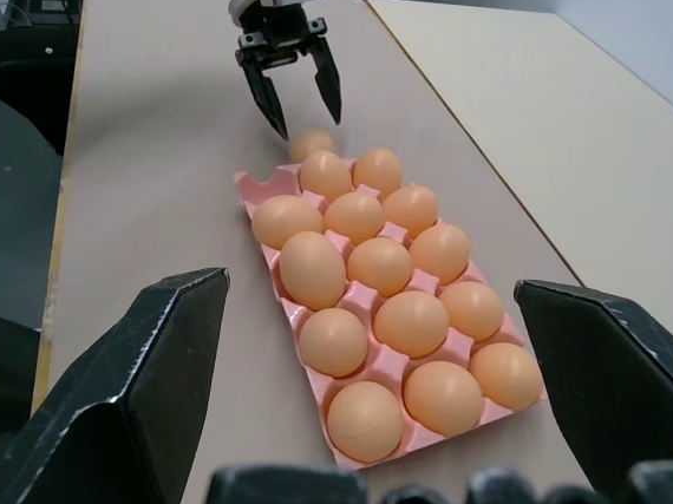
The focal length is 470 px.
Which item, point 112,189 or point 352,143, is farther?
point 352,143

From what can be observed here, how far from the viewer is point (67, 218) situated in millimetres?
333

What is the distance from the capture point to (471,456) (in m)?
0.260

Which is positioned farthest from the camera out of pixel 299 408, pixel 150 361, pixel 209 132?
pixel 209 132

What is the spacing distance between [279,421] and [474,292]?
0.459ft

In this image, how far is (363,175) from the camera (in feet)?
1.214

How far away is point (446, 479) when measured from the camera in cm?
25.0

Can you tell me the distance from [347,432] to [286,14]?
1.018 feet

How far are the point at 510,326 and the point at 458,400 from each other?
0.251 ft

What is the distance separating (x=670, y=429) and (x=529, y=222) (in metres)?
0.378

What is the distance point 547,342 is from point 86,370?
79 millimetres

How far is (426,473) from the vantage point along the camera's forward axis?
25.0 cm

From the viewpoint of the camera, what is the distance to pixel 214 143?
1.383 feet

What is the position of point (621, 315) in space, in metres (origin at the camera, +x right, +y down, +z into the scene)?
(0.044, 0.010, 0.071)

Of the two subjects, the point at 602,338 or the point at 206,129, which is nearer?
the point at 602,338

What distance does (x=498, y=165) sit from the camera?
1.527ft

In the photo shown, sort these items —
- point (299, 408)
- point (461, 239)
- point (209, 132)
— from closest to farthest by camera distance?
point (299, 408), point (461, 239), point (209, 132)

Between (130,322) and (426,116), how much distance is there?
0.488m

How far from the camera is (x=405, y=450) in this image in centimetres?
23.0

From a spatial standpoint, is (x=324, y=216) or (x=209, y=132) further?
(x=209, y=132)

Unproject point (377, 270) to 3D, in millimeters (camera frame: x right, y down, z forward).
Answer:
(25, 12, 290)

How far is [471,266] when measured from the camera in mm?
326

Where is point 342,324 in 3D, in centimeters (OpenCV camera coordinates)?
(0.4, 3.9, 25.5)
